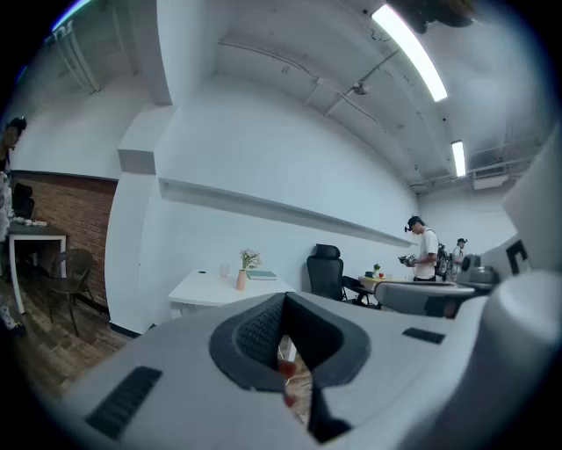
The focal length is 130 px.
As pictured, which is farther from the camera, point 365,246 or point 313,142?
point 365,246

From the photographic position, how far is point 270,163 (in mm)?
1258

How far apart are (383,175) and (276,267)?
2.667 meters

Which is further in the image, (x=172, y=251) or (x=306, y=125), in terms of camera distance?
(x=306, y=125)

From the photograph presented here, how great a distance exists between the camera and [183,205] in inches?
41.58

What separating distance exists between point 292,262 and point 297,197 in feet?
2.312

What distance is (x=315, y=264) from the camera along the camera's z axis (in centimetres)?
139.1

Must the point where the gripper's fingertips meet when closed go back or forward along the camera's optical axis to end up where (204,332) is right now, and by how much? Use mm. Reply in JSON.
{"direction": "back", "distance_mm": 57}

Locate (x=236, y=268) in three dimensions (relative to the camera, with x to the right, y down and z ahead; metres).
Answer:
(-0.435, 0.417, 1.197)

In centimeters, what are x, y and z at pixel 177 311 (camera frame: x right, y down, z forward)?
(-56.7, 47.2, 53.3)

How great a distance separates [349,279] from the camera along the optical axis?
1.646m

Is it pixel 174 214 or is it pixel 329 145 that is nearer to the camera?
pixel 174 214

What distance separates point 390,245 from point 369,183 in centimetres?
145.4

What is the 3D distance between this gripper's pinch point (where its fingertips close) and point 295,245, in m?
1.366

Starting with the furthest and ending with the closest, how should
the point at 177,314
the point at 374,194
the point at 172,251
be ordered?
the point at 374,194 → the point at 172,251 → the point at 177,314

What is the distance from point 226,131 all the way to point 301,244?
1448 mm

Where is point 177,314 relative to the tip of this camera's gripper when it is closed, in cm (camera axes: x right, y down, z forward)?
(-57.6, 43.3, 41.9)

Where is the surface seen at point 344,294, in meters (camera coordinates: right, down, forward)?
(0.975, 1.091, 1.816)

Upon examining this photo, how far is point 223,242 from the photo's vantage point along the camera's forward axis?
1176 millimetres

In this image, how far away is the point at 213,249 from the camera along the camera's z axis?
1.135 metres

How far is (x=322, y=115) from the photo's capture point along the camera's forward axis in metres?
1.670

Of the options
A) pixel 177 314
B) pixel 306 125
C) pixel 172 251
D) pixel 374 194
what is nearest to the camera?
pixel 177 314

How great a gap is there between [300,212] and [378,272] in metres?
1.872

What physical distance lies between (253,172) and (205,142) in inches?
21.52

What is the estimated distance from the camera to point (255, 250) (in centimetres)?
128.6

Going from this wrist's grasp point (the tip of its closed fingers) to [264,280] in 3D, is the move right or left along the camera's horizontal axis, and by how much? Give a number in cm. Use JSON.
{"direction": "left", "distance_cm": 15.8}

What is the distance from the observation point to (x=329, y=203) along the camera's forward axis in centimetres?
150.4
